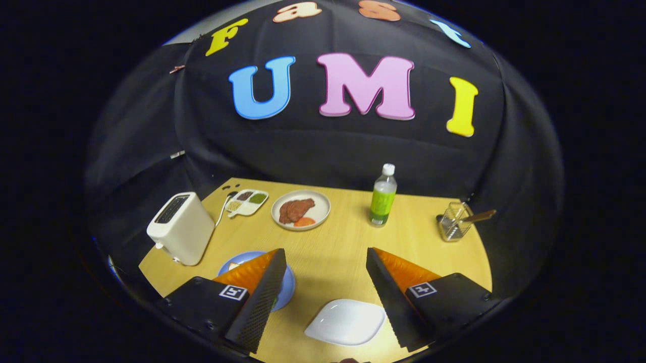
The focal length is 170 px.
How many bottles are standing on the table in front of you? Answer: One
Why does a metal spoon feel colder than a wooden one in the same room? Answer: Metal conducts heat away from your hand faster than wood does.
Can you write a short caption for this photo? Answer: Gripper over a table set with food
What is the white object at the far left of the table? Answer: A toaster
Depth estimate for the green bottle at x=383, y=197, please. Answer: 400 millimeters.
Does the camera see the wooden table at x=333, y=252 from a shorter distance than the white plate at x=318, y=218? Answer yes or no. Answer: Yes.
